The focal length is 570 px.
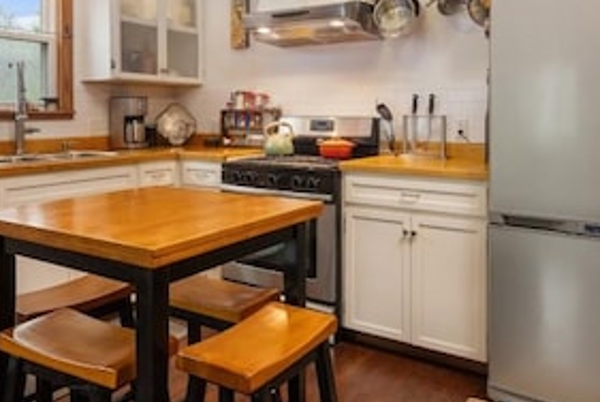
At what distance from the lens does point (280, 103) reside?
3.84 meters

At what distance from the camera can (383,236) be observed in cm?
289

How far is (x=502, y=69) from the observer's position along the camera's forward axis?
2.33m

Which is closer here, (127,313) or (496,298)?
(127,313)

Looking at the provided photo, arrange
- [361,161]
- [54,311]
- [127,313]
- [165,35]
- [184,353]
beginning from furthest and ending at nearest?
[165,35]
[361,161]
[127,313]
[54,311]
[184,353]

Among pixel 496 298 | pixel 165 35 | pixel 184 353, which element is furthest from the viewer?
pixel 165 35

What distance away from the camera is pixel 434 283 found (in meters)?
2.79

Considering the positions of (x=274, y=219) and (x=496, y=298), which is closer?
(x=274, y=219)

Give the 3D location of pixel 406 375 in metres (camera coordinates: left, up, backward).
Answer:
(-0.47, -0.76, -2.79)

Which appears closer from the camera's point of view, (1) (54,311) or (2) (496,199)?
(1) (54,311)

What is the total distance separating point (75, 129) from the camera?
3.60 meters

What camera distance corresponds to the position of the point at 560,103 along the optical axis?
223 cm

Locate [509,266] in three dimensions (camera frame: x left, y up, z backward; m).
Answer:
(-0.83, -0.24, -2.42)

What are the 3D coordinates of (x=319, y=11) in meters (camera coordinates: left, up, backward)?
(-0.11, 1.13, -3.25)

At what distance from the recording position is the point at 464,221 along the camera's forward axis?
2.68 meters

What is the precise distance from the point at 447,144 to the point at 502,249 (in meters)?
0.99

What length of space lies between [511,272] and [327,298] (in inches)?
38.1

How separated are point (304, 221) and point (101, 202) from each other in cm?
66

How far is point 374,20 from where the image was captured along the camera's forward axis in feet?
10.9

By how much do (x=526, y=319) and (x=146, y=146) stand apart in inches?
103

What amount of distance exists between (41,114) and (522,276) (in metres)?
2.79

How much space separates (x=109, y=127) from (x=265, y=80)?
1.13m

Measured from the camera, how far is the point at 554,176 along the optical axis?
2284 millimetres
